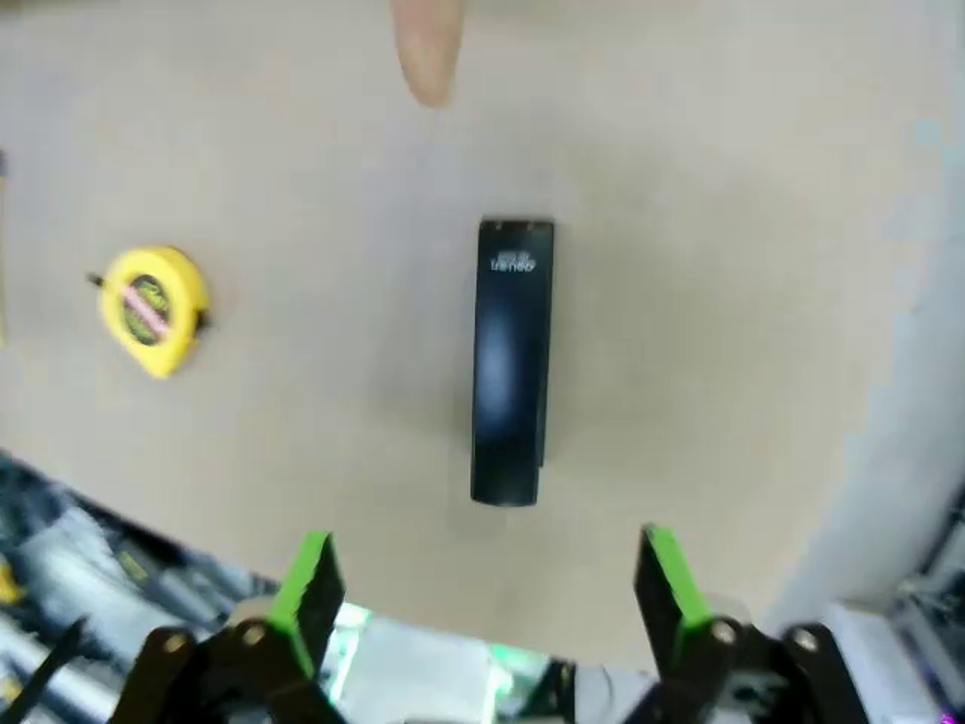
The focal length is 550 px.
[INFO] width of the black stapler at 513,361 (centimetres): 3
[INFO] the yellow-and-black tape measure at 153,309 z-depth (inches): 10
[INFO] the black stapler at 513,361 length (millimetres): 113
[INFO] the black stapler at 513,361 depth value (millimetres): 208
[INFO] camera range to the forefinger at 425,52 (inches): 8
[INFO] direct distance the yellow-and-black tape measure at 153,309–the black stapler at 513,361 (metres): 0.19
